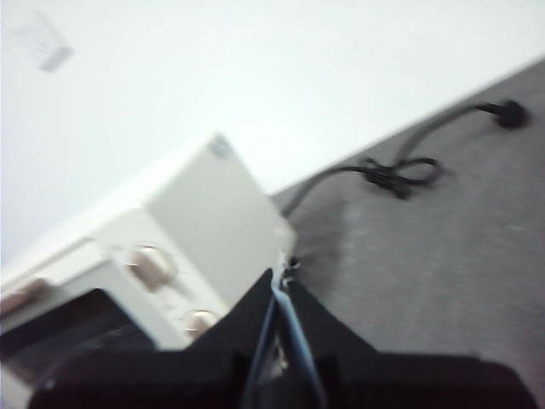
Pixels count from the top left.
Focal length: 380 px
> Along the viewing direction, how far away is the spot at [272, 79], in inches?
The spot at [272, 79] sits 27.6 in from the camera.
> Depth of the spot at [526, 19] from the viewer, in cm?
The range from the camera to the spot at [526, 19] is 58.8 cm.
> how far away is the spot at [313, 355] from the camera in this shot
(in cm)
In this image, the depth of the spot at [313, 355] is roughly 7.6 cm.
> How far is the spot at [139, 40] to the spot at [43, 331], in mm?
The distance from the spot at [139, 40] to the spot at [43, 331] is 534 mm.
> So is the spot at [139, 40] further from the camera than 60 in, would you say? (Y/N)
N
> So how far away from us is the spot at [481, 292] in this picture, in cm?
The spot at [481, 292] lies at roughly 31.1 cm from the camera.
